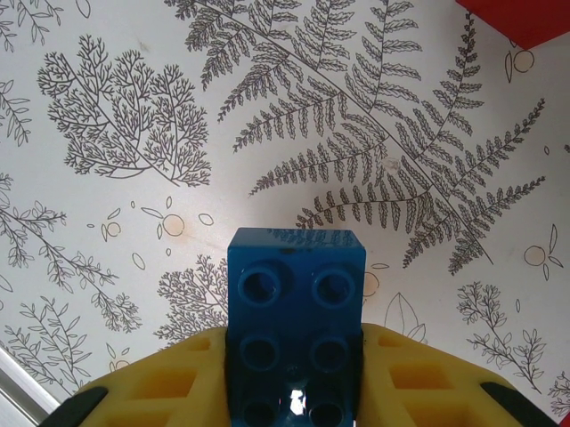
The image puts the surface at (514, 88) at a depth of 12.4 centimeters.
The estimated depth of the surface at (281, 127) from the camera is 13.2 centimeters.
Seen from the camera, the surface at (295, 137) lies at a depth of 13.2 centimeters.
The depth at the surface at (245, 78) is 12.9 centimeters.
